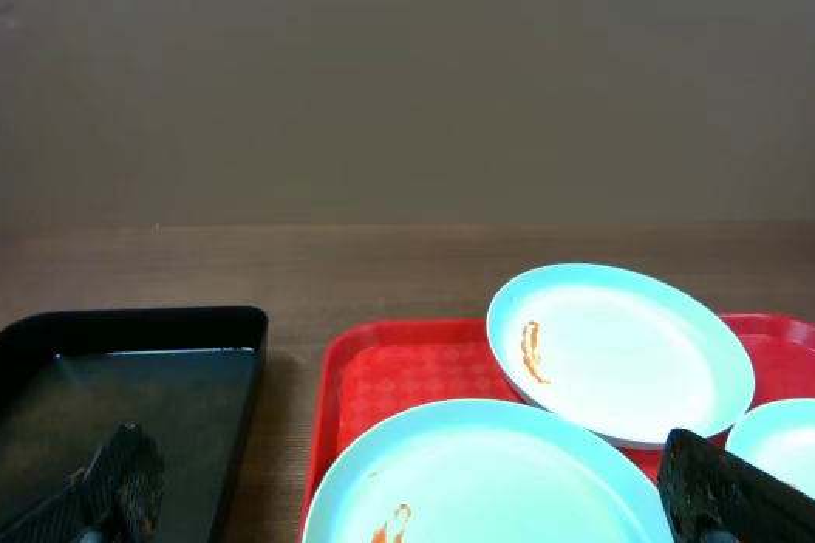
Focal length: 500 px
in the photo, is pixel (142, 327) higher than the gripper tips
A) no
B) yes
B)

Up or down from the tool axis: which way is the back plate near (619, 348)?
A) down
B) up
A)

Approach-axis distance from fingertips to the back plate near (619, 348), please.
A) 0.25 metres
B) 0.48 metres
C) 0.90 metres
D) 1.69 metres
A)

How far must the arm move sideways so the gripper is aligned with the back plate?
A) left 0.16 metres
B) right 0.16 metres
B)

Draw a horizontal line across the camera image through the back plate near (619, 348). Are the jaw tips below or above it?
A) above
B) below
B)

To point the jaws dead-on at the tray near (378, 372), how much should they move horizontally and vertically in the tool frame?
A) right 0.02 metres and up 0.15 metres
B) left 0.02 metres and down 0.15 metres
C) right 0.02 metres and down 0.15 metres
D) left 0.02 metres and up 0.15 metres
B)

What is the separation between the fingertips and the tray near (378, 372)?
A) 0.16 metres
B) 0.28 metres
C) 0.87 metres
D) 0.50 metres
B)

